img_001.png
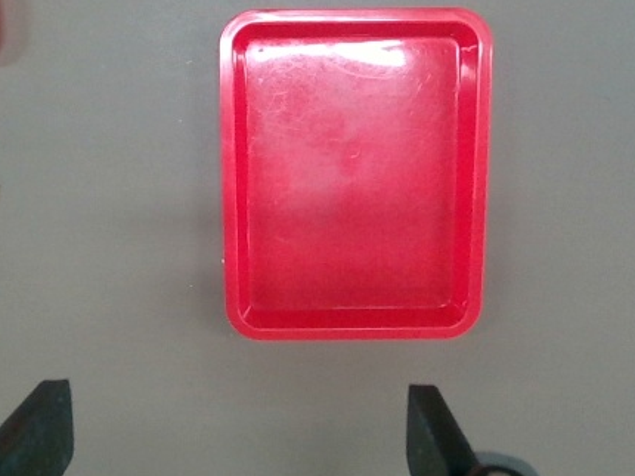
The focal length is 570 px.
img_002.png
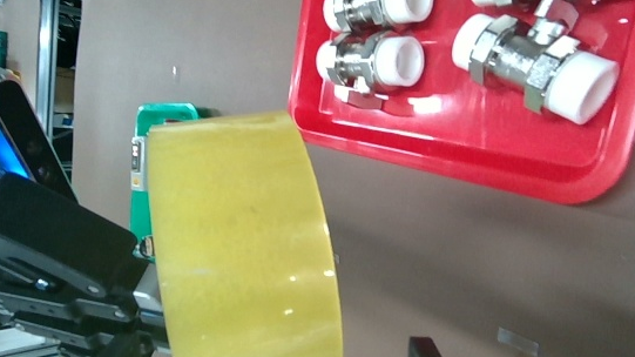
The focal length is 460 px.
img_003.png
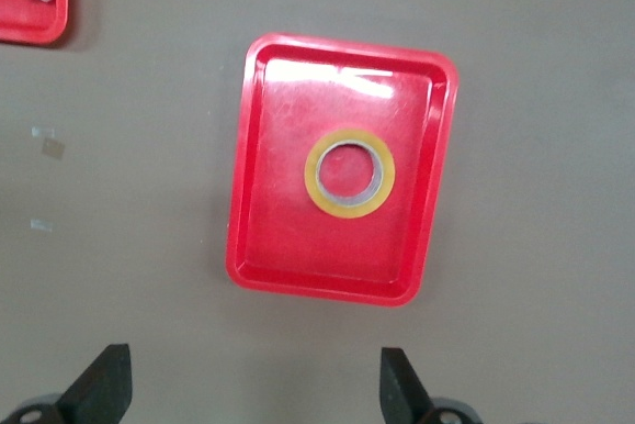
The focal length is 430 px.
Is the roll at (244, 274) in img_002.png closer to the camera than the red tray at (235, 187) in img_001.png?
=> Yes.
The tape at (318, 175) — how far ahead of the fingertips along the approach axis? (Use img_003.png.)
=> ~42.0 centimeters.
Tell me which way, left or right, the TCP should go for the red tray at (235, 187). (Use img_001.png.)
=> Left.
